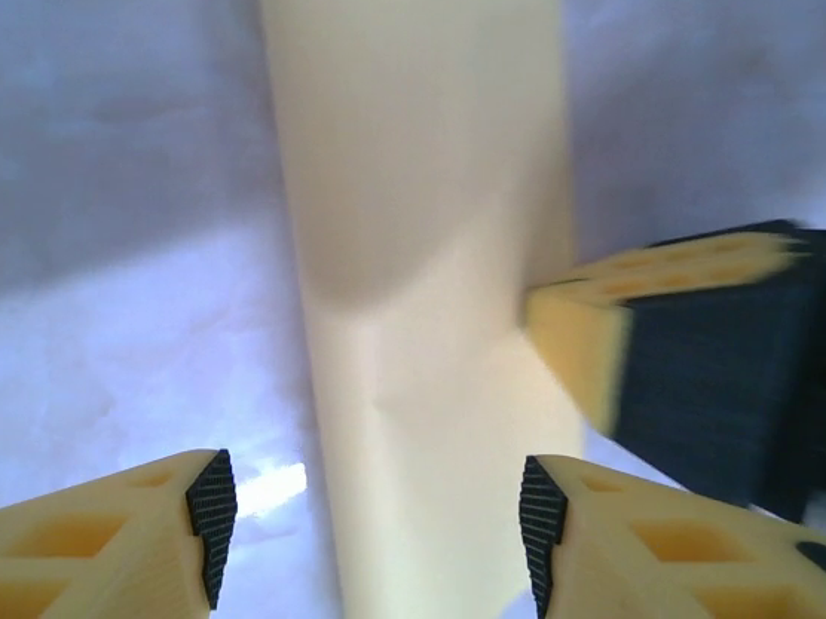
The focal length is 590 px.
How far above or below the gripper's pointing line does the creased yellow paper sheet at (410, 17) sit in the in-hand camera? [cm] Tell me briefly.
Target offset 6.4 centimeters up.
Along the approach axis only, how far from the fingertips to the creased yellow paper sheet at (410, 17)? [cm] Answer in a sentence.
It's 9.0 centimeters.
